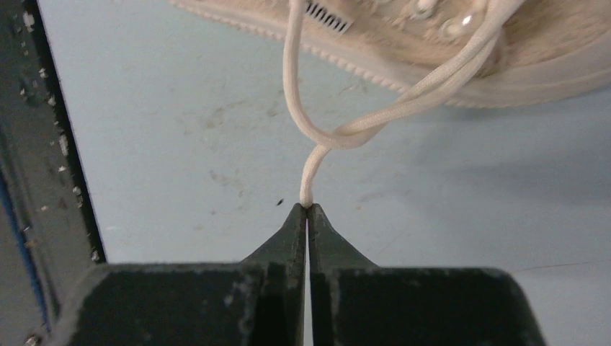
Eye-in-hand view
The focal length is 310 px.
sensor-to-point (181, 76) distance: 7.5 inches.
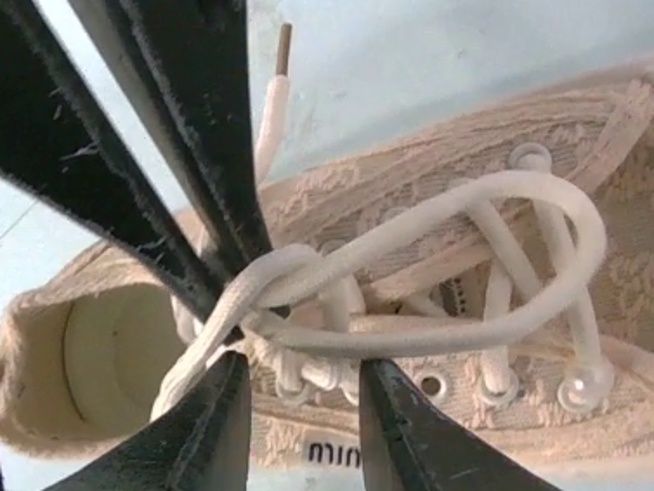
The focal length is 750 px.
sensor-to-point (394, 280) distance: 6.8 inches.
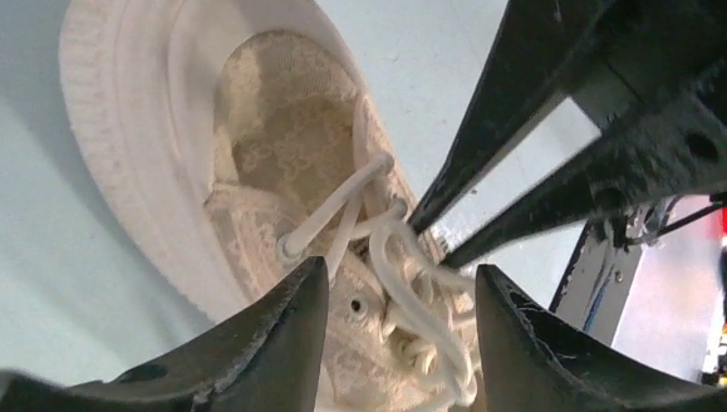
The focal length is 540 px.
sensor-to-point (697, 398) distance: 1.6 inches.
